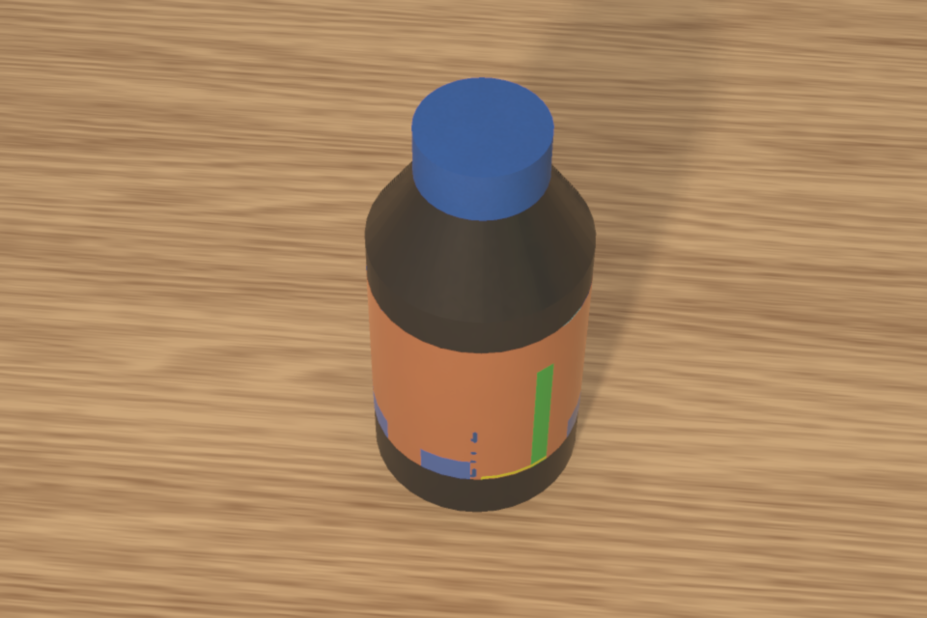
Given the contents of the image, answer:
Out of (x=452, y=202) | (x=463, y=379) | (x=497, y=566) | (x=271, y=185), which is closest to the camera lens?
(x=452, y=202)

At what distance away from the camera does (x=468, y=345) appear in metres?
0.363

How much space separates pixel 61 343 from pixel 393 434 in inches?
4.07

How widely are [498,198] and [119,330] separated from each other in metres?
0.151

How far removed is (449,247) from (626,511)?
100mm

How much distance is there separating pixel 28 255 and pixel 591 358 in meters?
0.162

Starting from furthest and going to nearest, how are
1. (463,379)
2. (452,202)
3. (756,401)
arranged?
(756,401), (463,379), (452,202)

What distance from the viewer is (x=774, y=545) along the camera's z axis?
41.0 centimetres

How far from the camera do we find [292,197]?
1.587 ft

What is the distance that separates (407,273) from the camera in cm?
35.9

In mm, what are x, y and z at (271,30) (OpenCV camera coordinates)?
(-61, -89, 530)

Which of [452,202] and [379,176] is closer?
[452,202]

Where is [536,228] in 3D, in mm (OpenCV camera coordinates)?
(16, -17, 354)

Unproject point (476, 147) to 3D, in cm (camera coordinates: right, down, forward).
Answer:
(0.3, -3.4, 34.4)

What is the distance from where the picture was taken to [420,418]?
15.38 inches

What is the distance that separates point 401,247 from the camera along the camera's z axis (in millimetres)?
360

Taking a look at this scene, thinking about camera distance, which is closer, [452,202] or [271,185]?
[452,202]

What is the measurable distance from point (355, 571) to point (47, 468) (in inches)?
3.35

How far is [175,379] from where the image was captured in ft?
1.448

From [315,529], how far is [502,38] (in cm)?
19.0

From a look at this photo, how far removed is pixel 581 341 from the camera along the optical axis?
38.8cm

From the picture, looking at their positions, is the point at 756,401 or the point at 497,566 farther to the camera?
the point at 756,401

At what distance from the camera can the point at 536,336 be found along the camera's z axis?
366 mm
